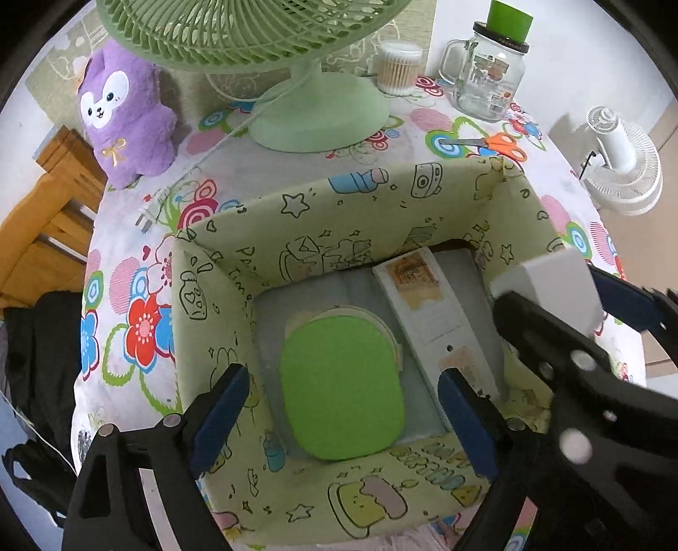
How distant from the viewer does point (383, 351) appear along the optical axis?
153mm

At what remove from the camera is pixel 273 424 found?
15.0cm

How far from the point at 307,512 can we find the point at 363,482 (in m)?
0.033

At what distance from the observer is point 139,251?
8.55 inches

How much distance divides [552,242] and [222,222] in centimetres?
16.7

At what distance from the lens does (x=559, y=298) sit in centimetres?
7.0

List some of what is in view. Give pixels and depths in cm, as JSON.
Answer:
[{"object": "green fabric storage box", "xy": [296, 221], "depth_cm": 11.8}]

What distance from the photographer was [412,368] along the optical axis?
0.537 feet

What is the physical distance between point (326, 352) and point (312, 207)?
0.085 m

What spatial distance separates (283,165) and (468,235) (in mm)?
187

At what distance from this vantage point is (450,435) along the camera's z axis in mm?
140

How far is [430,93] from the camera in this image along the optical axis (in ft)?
0.894

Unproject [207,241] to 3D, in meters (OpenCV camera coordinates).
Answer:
(-0.066, -0.027, 0.114)

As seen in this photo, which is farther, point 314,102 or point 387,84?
point 387,84

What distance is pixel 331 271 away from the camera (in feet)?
0.616

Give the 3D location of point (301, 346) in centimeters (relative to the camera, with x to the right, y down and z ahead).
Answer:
(-2.5, 3.1, 15.7)

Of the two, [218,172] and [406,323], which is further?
[218,172]
